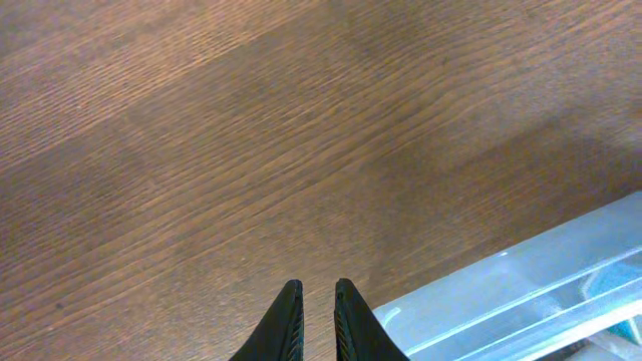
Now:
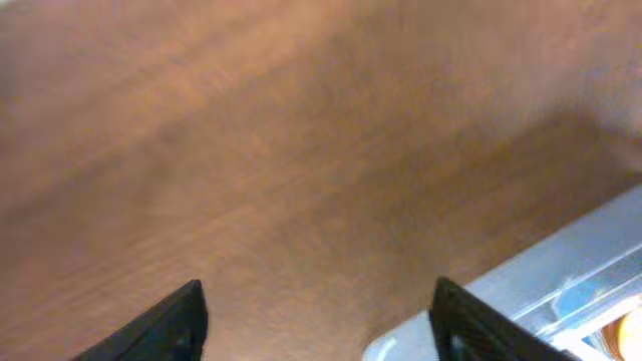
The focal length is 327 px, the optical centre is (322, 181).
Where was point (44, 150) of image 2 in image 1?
out of view
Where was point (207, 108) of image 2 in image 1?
[189, 89]
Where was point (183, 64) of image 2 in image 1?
[161, 37]
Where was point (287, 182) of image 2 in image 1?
[282, 173]
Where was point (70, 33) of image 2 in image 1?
out of view
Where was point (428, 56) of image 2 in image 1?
[443, 31]
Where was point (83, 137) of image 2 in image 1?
[42, 122]
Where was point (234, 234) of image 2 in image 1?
[221, 234]
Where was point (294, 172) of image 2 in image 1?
[291, 163]
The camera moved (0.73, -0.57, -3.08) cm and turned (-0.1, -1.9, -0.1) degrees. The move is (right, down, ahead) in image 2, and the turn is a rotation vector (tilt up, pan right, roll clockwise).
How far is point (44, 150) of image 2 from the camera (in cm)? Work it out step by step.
In image 1: out of view, so can't triangulate
Depth: about 24.1 cm
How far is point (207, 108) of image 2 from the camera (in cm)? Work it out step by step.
In image 1: (189, 89)
Lens distortion: small
Without the rotation = (189, 89) rotated by (0.1, 1.9, 0.1) degrees = (202, 89)
Disparity in y = 89 - 108 = -19 px
Pixels from centre = 89 - 181 = -92 px
Depth = (focal length * move down - pixels from centre * move ahead) / disparity = (327 * (-0.57) - (-92) * (-3.08)) / (-19) = (-186.39 - 283.36) / (-19) = -469.75 / (-19) = 24.7 cm
